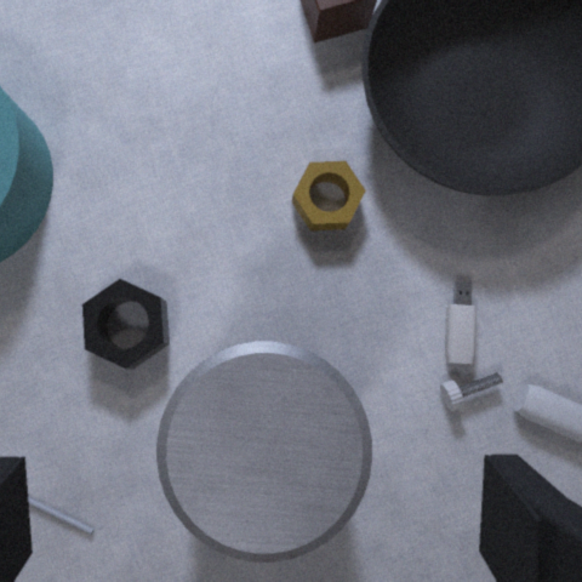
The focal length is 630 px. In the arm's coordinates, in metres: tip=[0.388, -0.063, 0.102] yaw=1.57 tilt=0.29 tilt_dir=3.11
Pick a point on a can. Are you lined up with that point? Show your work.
Can: pixel (264, 451)
Going straight down, the gripper lands at: (257, 459)
Offset right in the picture ≈ 0.003 m
Offset up in the picture ≈ 0.003 m
Picture right, in the arm's axes = (cos(yaw), sin(yaw)) = (cos(1.57), sin(1.57)) = (0.001, 1.000)
Picture up, in the arm's axes = (-sin(yaw), cos(yaw)) = (-1.000, 0.001)
Move = offset right × picture right + offset up × picture up = 0.003 × (0.001, 1.000) + 0.003 × (-1.000, 0.001) = (-0.003, 0.003) m
New position = tip + move = (0.388, -0.063) + (-0.003, 0.003) = (0.385, -0.060) m
Distance to move = √((-0.003)² + 0.003²) = 0.004 m
Lined up (within 0.02 m)? 0.004 < 0.02, so yes
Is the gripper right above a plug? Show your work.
Plug: pixel (461, 326)
Going straight down, the gripper lands at: (257, 459)
Offset right in the picture ≈ 0.103 m
Offset up in the picture ≈ 0.051 m
Picture right, in the arm's axes = (cos(yaw), sin(yaw)) = (cos(1.57), sin(1.57)) = (0.001, 1.000)
Picture up, in the arm's axes = (-sin(yaw), cos(yaw)) = (-1.000, 0.001)
Move = offset right × picture right + offset up × picture up = 0.103 × (0.001, 1.000) + 0.051 × (-1.000, 0.001) = (-0.051, 0.103) m
New position = tip + move = (0.388, -0.063) + (-0.051, 0.103) = (0.337, 0.040) m
Distance to move = √((-0.051)² + 0.103²) = 0.115 m
Lined up (within 0.02 m)? 0.115 ≥ 0.02, so no
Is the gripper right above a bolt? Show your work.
Bolt: pixel (458, 393)
Going straight down, the gripper lands at: (257, 459)
Offset right in the picture ≈ 0.099 m
Offset up in the picture ≈ 0.018 m
Picture right, in the arm's axes = (cos(yaw), sin(yaw)) = (cos(1.57), sin(1.57)) = (0.001, 1.000)
Picture up, in the arm's axes = (-sin(yaw), cos(yaw)) = (-1.000, 0.001)
Move = offset right × picture right + offset up × picture up = 0.099 × (0.001, 1.000) + 0.018 × (-1.000, 0.001) = (-0.018, 0.099) m
New position = tip + move = (0.388, -0.063) + (-0.018, 0.099) = (0.370, 0.036) m
Distance to move = √((-0.018)² + 0.099²) = 0.101 m
Lined up (within 0.02 m)? 0.101 ≥ 0.02, so no
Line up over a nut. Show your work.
Nut: pixel (100, 324)
Going straight down, the gripper lands at: (257, 459)
Offset right in the picture ≈ -0.078 m
Offset up in the picture ≈ 0.052 m
Picture right, in the arm's axes = (cos(yaw), sin(yaw)) = (cos(1.57), sin(1.57)) = (0.001, 1.000)
Picture up, in the arm's axes = (-sin(yaw), cos(yaw)) = (-1.000, 0.001)
Move = offset right × picture right + offset up × picture up = -0.078 × (0.001, 1.000) + 0.052 × (-1.000, 0.001) = (-0.052, -0.078) m
New position = tip + move = (0.388, -0.063) + (-0.052, -0.078) = (0.336, -0.141) m
Distance to move = √((-0.052)² + (-0.078)²) = 0.094 m
Lined up to begin with (within 0.02 m)? 0.094 ≥ 0.02, so no
